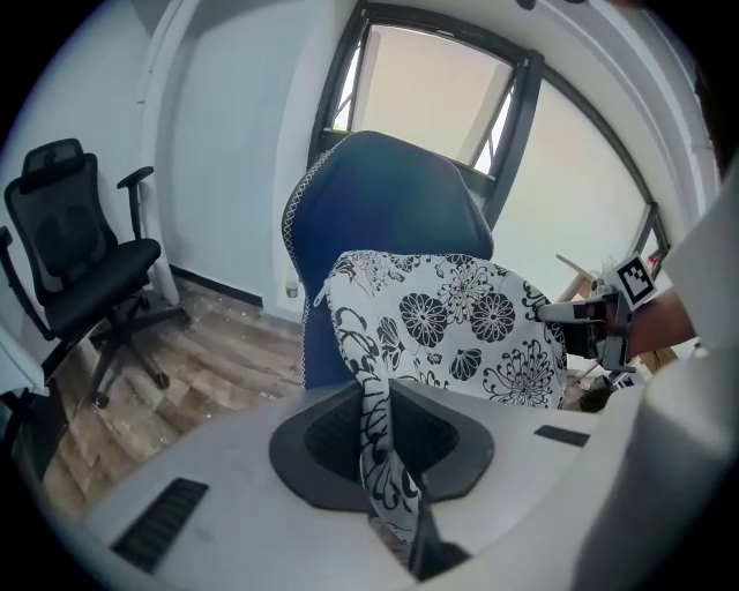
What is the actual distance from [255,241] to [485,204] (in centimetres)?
105.8

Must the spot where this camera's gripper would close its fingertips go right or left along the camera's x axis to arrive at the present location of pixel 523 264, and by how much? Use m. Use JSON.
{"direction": "right", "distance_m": 0.865}

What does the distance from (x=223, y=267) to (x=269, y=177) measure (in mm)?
530

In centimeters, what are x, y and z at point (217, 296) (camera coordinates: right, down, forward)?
(-89.2, 1.2, 81.8)

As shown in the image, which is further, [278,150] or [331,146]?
[331,146]

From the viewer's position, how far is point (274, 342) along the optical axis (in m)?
0.754

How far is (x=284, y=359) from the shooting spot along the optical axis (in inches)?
27.91

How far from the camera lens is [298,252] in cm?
26.7

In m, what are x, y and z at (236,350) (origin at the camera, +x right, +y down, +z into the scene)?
(-0.616, 0.257, 0.656)

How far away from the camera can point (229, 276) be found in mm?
756

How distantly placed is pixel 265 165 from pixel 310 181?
0.477 metres

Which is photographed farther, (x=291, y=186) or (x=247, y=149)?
(x=291, y=186)

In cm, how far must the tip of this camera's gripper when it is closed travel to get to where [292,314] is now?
84.0

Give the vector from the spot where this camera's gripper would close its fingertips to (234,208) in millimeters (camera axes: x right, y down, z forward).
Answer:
(-574, -409, 461)

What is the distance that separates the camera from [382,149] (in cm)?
26.2

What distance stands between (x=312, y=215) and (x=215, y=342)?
83.1cm

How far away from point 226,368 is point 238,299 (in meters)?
0.404

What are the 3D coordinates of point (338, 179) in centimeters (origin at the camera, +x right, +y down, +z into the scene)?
(-5.3, -18.6, 25.0)

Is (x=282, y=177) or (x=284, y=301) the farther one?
(x=284, y=301)

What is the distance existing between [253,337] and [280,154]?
792mm

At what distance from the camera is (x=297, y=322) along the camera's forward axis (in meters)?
0.872

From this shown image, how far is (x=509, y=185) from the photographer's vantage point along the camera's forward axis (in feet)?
1.954

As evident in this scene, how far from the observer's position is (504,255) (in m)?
0.799

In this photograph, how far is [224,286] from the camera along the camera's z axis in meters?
0.795

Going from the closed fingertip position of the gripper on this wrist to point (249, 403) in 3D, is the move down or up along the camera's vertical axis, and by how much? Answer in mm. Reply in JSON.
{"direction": "down", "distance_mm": 369}
